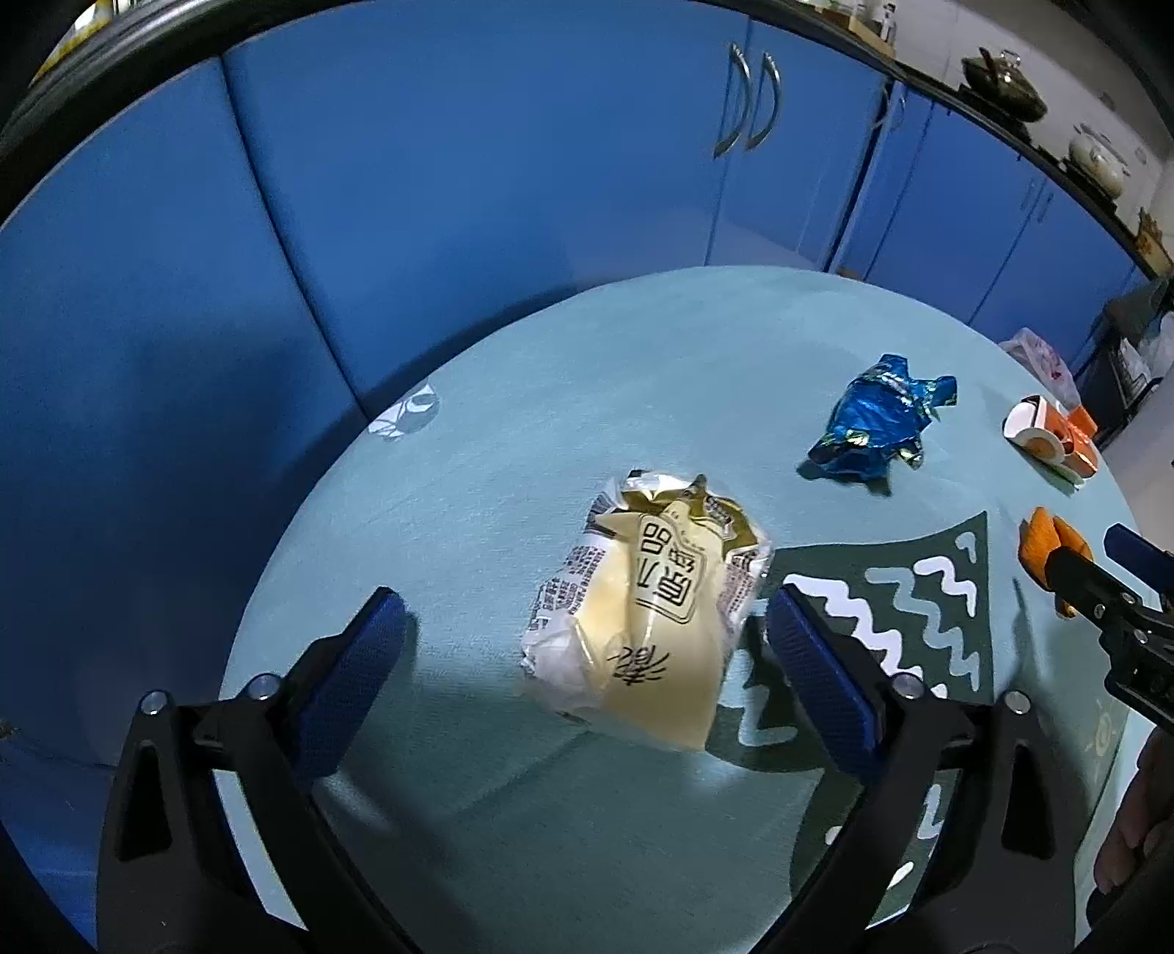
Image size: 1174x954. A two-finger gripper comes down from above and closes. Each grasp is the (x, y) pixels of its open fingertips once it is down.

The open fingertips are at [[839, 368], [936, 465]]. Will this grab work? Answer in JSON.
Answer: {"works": true}

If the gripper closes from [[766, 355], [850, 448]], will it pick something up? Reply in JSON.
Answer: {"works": false, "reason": "finger_hits_object"}

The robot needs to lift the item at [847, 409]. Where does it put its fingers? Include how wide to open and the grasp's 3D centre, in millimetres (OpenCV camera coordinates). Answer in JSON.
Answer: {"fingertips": [[828, 376], [927, 468]], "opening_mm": 59, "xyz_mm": [122, -21, 159]}

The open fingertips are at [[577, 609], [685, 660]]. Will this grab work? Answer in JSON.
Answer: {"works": false, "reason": "too_narrow"}

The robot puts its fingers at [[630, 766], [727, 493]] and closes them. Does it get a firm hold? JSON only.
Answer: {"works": true}

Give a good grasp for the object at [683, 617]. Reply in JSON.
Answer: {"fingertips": [[608, 760], [714, 488]]}

